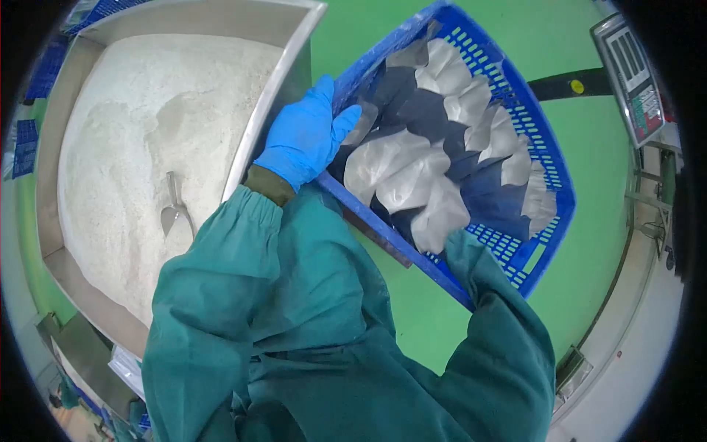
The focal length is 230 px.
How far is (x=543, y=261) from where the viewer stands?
39.9 cm

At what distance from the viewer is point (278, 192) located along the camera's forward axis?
0.215 metres

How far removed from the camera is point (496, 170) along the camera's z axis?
15.81 inches

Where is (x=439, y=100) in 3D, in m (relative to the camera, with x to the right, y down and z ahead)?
(0.169, -0.222, 0.334)

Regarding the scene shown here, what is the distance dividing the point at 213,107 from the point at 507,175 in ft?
2.362

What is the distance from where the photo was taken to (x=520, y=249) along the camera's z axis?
0.473 metres

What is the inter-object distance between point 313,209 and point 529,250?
22.26 inches

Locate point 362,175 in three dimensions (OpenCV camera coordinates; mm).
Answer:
(39, -113, 499)

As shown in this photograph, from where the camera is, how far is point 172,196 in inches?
15.33

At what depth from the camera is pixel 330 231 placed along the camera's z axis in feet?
0.977

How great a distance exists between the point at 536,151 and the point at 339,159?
0.488 metres

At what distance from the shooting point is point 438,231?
45.2 centimetres

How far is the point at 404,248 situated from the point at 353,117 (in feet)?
0.612

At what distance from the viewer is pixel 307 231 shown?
27.1cm

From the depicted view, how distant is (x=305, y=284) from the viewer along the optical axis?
0.913 ft

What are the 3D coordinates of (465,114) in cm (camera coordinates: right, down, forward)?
(30.6, -28.1, 46.5)

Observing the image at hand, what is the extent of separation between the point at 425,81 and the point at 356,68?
12.37 inches
